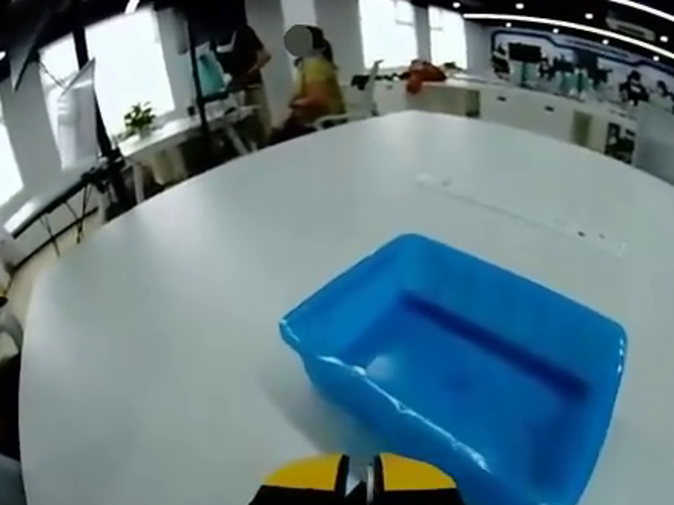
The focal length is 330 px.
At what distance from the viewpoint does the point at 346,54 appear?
3.974 metres

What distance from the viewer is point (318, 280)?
0.287 m

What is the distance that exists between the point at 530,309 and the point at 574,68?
5.584 m

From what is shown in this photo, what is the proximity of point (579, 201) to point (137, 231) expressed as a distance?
0.691 m

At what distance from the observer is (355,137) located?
0.734 meters

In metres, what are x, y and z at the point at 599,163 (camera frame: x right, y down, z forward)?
(0.585, -0.231, 0.542)

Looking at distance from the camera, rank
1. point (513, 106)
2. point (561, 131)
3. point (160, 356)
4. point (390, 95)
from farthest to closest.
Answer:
point (390, 95) > point (513, 106) > point (561, 131) > point (160, 356)

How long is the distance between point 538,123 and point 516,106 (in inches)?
8.26

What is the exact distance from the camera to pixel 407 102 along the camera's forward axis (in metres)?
2.681

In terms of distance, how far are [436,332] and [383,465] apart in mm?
142

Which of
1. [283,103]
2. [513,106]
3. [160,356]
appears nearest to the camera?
[160,356]

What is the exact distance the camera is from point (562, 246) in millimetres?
289

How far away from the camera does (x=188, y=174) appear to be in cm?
257.6

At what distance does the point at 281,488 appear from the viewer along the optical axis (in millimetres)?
68

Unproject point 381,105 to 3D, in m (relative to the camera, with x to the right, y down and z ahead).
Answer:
(0.407, -1.448, 2.917)

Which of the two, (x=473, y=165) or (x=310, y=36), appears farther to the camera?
(x=310, y=36)

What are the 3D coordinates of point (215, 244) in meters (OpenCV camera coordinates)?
(-0.146, -0.012, 0.374)

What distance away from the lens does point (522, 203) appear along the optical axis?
37.7cm

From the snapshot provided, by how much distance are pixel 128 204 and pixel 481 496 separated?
94.3cm

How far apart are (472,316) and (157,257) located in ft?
1.207

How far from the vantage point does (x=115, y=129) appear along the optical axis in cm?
317.0

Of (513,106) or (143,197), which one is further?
(513,106)

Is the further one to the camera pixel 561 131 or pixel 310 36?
pixel 561 131
